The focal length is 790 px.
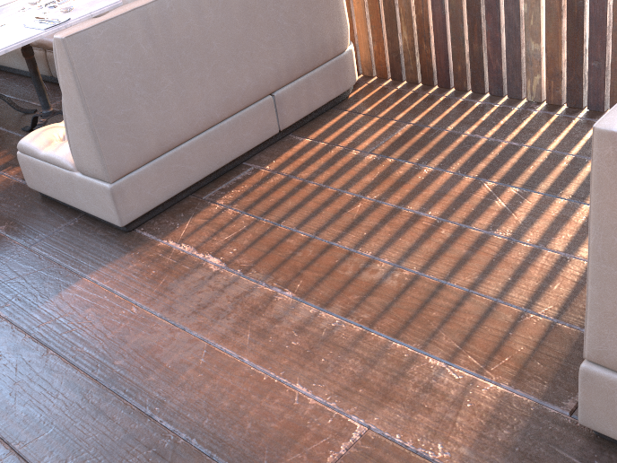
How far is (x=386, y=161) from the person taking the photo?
343 cm

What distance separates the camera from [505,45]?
369 centimetres

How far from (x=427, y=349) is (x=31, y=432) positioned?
1192mm

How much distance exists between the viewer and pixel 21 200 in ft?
12.0

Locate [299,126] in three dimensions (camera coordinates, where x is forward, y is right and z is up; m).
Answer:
(3.85, -0.05, 0.51)

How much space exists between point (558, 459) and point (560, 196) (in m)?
1.25

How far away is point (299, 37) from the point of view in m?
3.67

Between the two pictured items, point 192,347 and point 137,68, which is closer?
point 192,347

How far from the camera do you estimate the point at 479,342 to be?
93.5 inches

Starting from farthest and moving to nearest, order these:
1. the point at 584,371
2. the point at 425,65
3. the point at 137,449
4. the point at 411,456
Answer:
the point at 425,65 > the point at 137,449 > the point at 411,456 > the point at 584,371

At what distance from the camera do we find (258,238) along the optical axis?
3055mm

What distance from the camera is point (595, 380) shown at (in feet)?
6.18

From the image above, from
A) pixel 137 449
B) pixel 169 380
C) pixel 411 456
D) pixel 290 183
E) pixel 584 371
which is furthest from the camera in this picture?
pixel 290 183

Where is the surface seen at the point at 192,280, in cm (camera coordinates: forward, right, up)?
(288, -42, -18)

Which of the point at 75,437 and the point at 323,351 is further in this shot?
the point at 323,351

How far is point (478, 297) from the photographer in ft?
8.37

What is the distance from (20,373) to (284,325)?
2.89 feet

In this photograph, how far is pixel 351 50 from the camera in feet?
13.2

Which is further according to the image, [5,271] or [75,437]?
[5,271]

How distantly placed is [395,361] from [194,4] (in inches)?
66.6

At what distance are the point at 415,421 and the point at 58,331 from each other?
130cm

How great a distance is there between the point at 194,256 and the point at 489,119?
1508mm

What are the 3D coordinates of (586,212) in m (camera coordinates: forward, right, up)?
(2.87, 0.98, 0.07)
